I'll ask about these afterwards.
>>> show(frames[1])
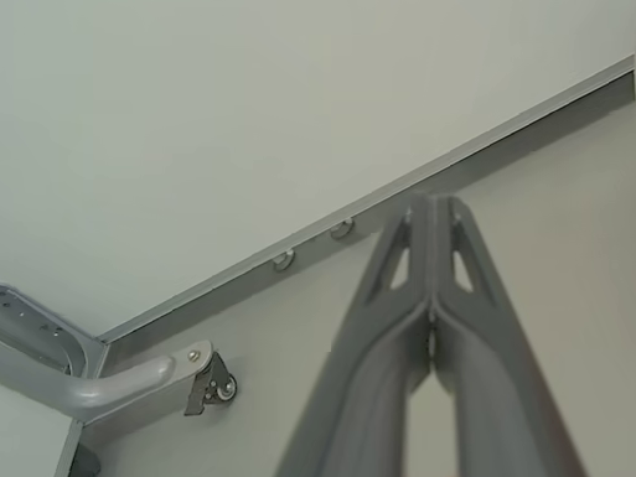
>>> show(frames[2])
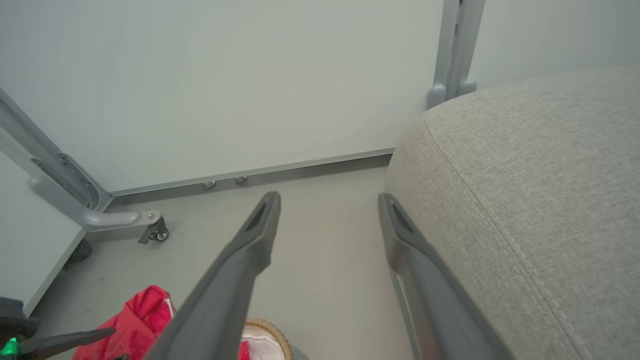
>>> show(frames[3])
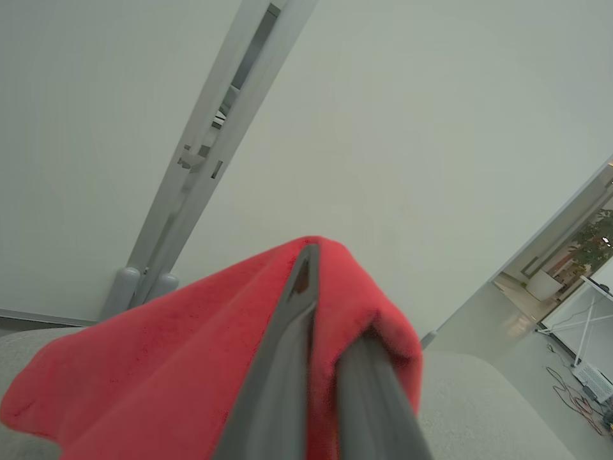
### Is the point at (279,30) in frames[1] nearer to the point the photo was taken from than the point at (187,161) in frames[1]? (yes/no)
yes

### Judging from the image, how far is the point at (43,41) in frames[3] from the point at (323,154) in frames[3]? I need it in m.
0.419m

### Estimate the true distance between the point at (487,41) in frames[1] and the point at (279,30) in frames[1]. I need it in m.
0.222m

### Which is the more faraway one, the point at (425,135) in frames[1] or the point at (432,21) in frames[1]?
the point at (425,135) in frames[1]

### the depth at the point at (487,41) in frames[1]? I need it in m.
0.620m

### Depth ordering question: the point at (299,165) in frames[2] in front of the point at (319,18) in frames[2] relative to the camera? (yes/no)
no

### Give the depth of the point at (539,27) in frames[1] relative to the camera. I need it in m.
0.608m

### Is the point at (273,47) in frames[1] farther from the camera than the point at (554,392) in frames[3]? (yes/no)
no

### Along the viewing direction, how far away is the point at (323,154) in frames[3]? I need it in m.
0.577m

